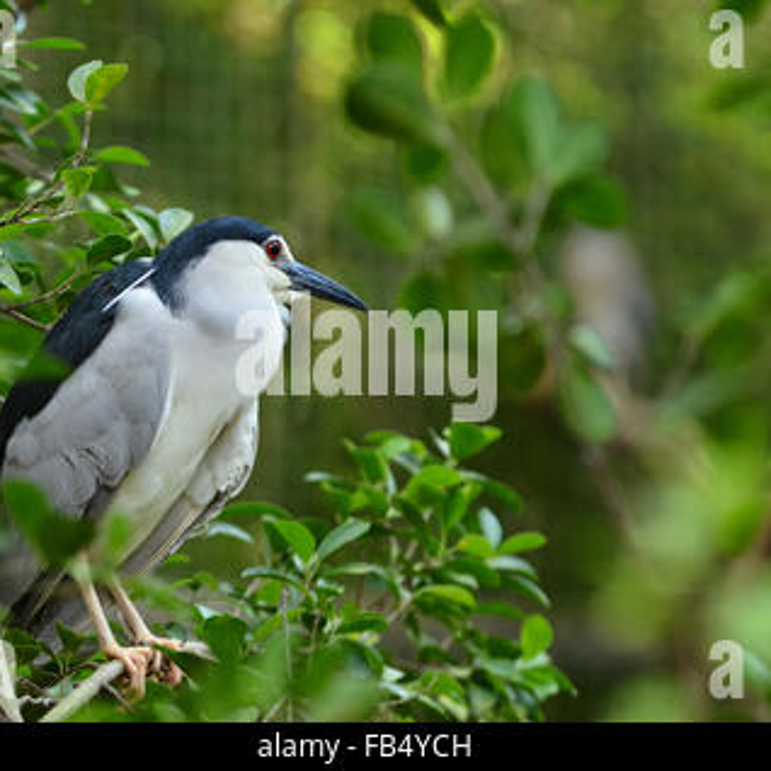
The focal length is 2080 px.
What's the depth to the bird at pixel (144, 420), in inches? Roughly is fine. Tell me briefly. Seen from the camera, the bird at pixel (144, 420) lies at a depth of 71 in.
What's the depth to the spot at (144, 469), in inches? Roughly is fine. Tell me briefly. Seen from the camera, the spot at (144, 469) lies at a depth of 71 in.
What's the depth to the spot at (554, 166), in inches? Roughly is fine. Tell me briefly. Seen from the camera, the spot at (554, 166) lies at a depth of 59 in.
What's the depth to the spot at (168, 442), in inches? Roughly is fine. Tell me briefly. Seen from the camera, the spot at (168, 442) lies at a depth of 72 in.
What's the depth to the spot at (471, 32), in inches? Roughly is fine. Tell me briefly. Seen from the camera, the spot at (471, 32) lies at a depth of 55 in.
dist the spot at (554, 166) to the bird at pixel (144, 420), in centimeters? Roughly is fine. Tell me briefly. The Euclidean distance from the spot at (554, 166) to the bird at pixel (144, 420) measures 48 cm.
